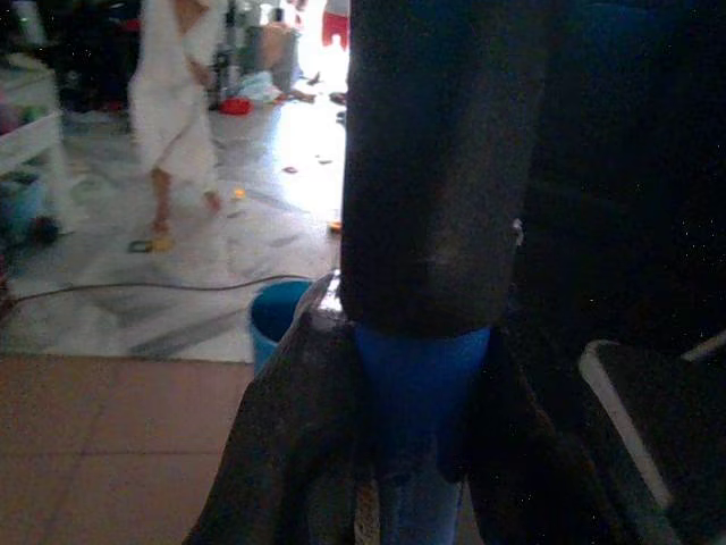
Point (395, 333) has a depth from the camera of 6 cm.
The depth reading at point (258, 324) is 96 cm.
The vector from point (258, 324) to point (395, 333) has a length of 93 cm.
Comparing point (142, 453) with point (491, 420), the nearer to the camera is point (491, 420).
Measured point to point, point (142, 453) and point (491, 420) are 97 cm apart.
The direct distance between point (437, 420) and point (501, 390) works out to 1 cm.
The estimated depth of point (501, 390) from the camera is 7 cm.
